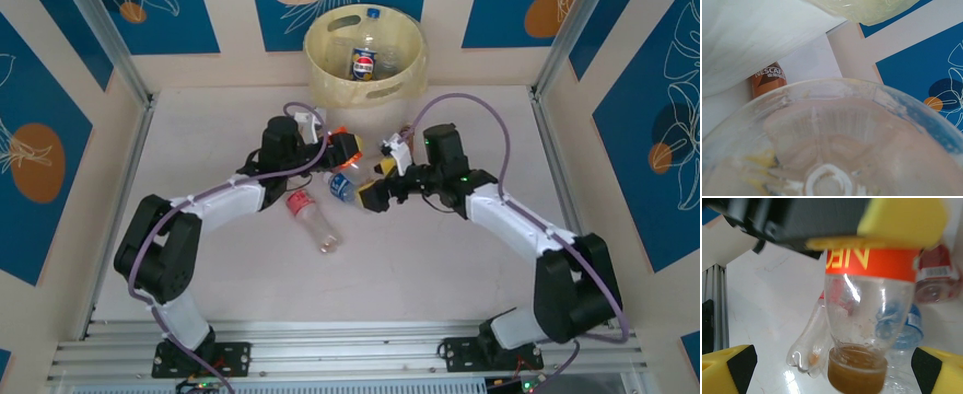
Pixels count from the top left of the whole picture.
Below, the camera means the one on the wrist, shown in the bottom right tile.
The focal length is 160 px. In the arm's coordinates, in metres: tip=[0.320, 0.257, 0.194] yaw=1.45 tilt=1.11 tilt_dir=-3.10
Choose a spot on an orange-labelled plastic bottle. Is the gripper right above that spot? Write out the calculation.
Orange-labelled plastic bottle: pixel (865, 304)
Going straight down, the gripper lands at: (836, 355)
Offset right in the picture ≈ 0.023 m
Offset up in the picture ≈ 0.020 m
Picture right, in the arm's axes = (cos(yaw), sin(yaw)) = (cos(1.45), sin(1.45)) = (0.121, 0.993)
Picture up, in the arm's axes = (-sin(yaw), cos(yaw)) = (-0.993, 0.121)
Move = offset right * picture right + offset up * picture up = 0.023 * (0.121, 0.993) + 0.020 * (-0.993, 0.121) = (-0.017, 0.025) m
Target = tip + move = (0.320, 0.257) + (-0.017, 0.025) = (0.303, 0.282) m
Length of the move = sqrt((-0.017)^2 + 0.025^2) = 0.030 m
Lined up (within 0.02 m)? 0.030 >= 0.02, so no
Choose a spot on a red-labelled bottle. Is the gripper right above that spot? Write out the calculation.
Red-labelled bottle: pixel (810, 351)
Going straight down, the gripper lands at: (836, 355)
Offset right in the picture ≈ -0.102 m
Offset up in the picture ≈ 0.060 m
Picture right, in the arm's axes = (cos(yaw), sin(yaw)) = (cos(1.45), sin(1.45)) = (0.121, 0.993)
Picture up, in the arm's axes = (-sin(yaw), cos(yaw)) = (-0.993, 0.121)
Move = offset right * picture right + offset up * picture up = -0.102 * (0.121, 0.993) + 0.060 * (-0.993, 0.121) = (-0.072, -0.094) m
Target = tip + move = (0.320, 0.257) + (-0.072, -0.094) = (0.248, 0.163) m
Length of the move = sqrt((-0.072)^2 + (-0.094)^2) = 0.118 m
Lined up (within 0.02 m)? 0.118 >= 0.02, so no
